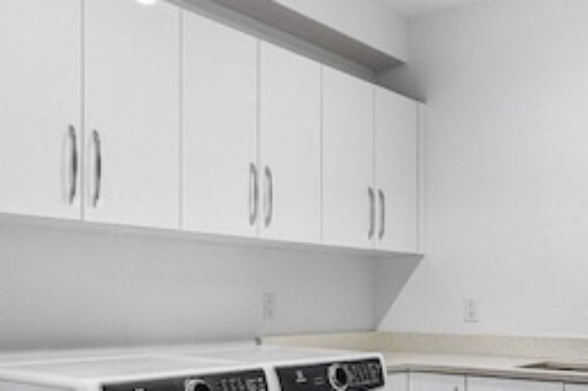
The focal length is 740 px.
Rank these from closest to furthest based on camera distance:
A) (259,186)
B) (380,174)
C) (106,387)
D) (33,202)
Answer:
(106,387) < (33,202) < (259,186) < (380,174)

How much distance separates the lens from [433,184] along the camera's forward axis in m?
3.69

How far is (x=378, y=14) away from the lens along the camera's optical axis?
12.1ft

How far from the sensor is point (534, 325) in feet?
10.5

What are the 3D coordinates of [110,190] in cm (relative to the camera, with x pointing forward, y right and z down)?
(233, -57, 0)

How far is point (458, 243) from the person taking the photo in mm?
3534

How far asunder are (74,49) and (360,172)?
4.76 ft

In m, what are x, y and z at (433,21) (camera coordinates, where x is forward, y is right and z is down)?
(3.79, 0.70, -0.84)

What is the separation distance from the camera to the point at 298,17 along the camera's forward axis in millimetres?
3248

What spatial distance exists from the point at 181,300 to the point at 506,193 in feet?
5.14

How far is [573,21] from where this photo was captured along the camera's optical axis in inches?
129

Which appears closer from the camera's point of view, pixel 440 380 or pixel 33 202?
pixel 33 202

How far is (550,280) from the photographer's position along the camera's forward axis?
3196mm

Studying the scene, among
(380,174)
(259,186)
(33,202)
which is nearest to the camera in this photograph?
(33,202)

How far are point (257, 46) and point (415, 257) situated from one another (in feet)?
4.57

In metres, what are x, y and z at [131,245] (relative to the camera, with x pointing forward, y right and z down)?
(2.78, -0.61, 0.20)

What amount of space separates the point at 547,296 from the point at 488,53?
1171mm

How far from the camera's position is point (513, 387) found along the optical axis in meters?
2.64

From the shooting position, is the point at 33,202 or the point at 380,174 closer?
the point at 33,202

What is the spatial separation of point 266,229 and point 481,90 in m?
1.36

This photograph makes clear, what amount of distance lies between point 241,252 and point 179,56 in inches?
36.9

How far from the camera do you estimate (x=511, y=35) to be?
3.49 metres
